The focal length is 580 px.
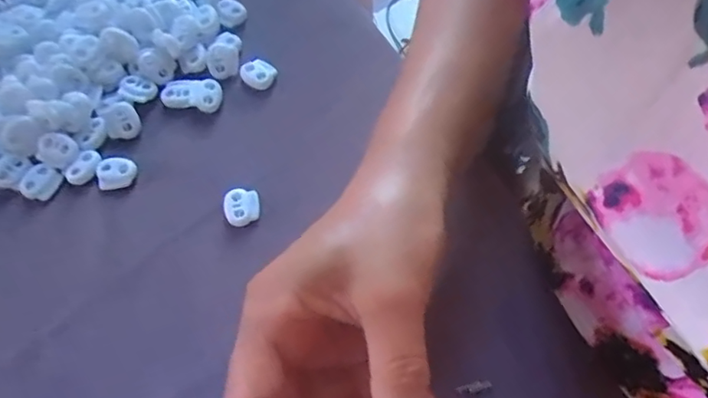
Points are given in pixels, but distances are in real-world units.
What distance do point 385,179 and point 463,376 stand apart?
0.110m

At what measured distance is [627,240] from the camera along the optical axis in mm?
186

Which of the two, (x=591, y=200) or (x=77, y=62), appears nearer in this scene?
(x=591, y=200)

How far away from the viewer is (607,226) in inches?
7.58

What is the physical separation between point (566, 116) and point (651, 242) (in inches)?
2.02

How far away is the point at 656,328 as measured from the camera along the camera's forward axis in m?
0.237

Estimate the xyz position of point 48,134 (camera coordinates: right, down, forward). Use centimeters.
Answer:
(-17.9, -3.8, 35.0)

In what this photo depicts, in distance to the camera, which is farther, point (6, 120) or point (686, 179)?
point (6, 120)

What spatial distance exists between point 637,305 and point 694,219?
8.1 centimetres

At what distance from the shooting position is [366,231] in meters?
0.234

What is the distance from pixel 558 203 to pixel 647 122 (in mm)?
111

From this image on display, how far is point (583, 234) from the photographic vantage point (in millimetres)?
274

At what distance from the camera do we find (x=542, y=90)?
20.5 cm

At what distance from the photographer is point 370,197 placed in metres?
0.247

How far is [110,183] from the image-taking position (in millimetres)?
343

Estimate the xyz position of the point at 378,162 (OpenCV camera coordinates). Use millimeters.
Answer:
(11, -16, 260)

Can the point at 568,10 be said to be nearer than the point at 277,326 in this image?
Yes

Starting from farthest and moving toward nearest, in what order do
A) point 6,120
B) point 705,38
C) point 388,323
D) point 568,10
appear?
point 6,120
point 388,323
point 568,10
point 705,38

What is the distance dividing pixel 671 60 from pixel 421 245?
10.7 cm

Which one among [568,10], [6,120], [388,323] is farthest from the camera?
[6,120]

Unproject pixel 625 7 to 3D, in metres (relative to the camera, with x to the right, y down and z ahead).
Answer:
(0.084, -0.059, 0.176)

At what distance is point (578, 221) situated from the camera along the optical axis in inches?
10.97

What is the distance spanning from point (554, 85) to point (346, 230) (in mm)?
97
